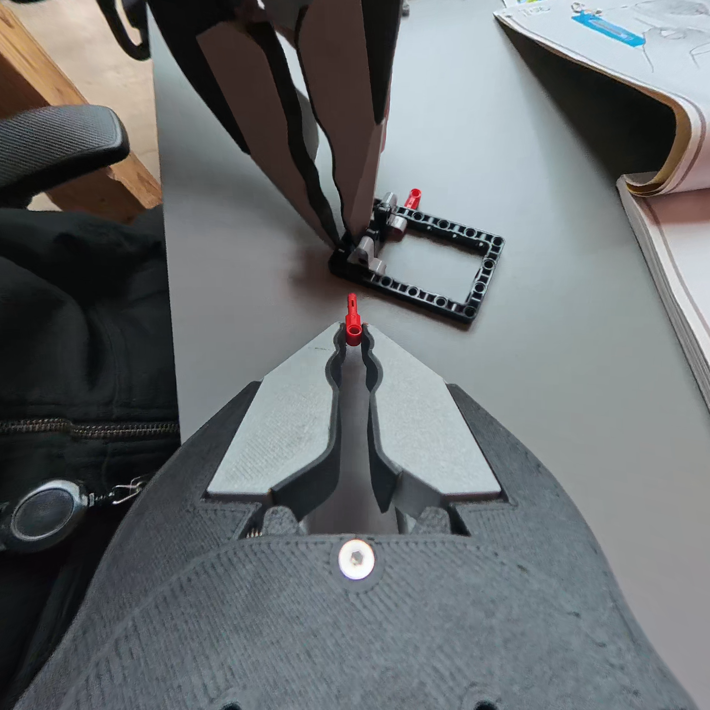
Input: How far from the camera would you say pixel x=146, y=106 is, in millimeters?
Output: 1284 millimeters from the camera.
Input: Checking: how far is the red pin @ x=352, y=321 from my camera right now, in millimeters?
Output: Close to 140 millimeters.
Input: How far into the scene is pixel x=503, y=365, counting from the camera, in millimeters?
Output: 155 millimeters or so.
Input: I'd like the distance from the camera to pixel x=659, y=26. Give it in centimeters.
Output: I'd say 20.0 centimeters.
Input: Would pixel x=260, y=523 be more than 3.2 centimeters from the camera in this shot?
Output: Yes
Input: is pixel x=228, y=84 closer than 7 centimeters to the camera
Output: No
